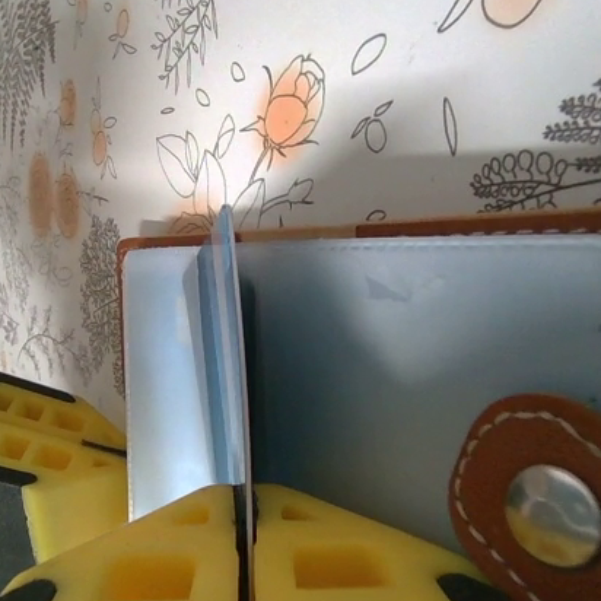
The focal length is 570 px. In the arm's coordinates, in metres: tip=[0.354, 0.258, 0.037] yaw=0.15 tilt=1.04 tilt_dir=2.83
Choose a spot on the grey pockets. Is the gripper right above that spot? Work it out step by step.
Grey pockets: at (423, 369)
Where the gripper would land: (301, 495)
Offset right in the picture ≈ 0.025 m
Offset up in the picture ≈ 0.026 m
Picture right, in the arm's axes = (cos(yaw), sin(yaw)) = (cos(0.15), sin(0.15)) = (0.989, 0.149)
Picture up, in the arm's axes = (-sin(yaw), cos(yaw)) = (-0.149, 0.989)
Move = offset right × picture right + offset up × picture up = 0.025 × (0.989, 0.149) + 0.026 × (-0.149, 0.989) = (0.021, 0.029) m
New position = tip + move = (0.354, 0.258) + (0.021, 0.029) = (0.375, 0.287) m
Length of the move = √(0.021² + 0.029²) = 0.036 m
Lined up (within 0.02 m)? 0.036 ≥ 0.02, so no
